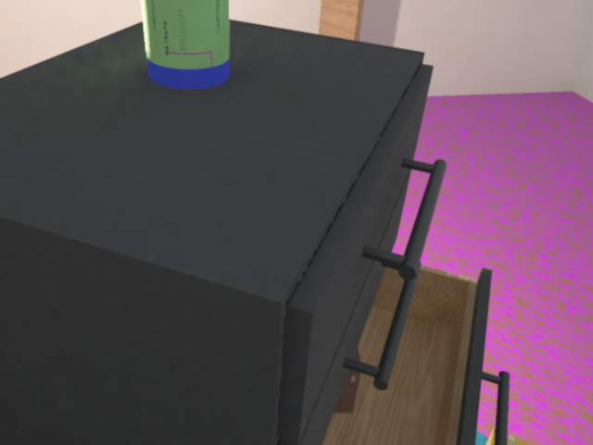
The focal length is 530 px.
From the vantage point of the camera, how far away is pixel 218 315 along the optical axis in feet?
0.770

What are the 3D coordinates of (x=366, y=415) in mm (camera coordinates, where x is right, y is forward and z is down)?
(71, 543, 196)

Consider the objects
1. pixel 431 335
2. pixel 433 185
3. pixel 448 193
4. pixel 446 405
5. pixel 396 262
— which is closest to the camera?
pixel 396 262

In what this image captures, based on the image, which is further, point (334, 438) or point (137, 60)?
point (334, 438)

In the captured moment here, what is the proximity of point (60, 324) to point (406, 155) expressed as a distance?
1.000 ft

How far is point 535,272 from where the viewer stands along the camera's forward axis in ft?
6.992

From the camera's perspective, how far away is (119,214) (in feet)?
0.854

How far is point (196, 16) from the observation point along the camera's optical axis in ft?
1.211

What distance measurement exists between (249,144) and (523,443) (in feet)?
2.086

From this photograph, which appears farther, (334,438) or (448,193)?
(448,193)

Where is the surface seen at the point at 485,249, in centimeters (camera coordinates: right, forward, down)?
(79.2, 223.2, 11.4)

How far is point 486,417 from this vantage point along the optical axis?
1.558 metres

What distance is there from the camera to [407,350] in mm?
617

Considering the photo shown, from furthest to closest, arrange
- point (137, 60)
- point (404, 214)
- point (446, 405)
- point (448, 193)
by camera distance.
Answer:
1. point (448, 193)
2. point (404, 214)
3. point (446, 405)
4. point (137, 60)

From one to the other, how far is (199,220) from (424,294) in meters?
0.434

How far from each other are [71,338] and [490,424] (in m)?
1.518

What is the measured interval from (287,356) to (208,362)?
3.9cm

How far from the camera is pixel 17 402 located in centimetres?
35.3

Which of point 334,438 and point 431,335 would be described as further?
point 431,335

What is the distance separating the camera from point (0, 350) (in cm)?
32.3

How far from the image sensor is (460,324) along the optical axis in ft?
1.882

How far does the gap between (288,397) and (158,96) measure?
0.761 ft

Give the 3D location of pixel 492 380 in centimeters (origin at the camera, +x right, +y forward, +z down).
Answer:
(19.4, 52.9, 15.6)
